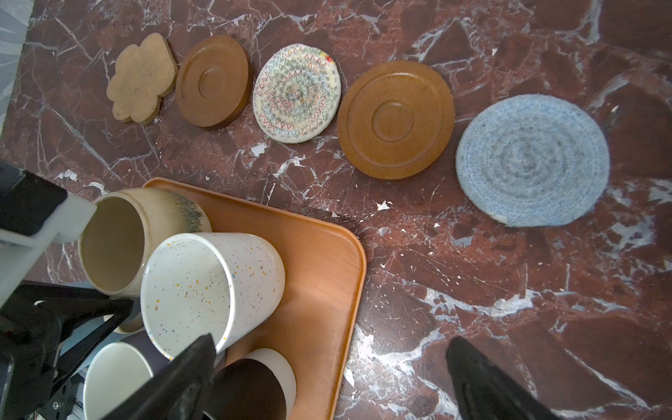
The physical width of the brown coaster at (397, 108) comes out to 10.8 centimetres.
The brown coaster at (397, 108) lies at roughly 23.1 centimetres from the camera.
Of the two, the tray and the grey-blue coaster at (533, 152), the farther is the tray.
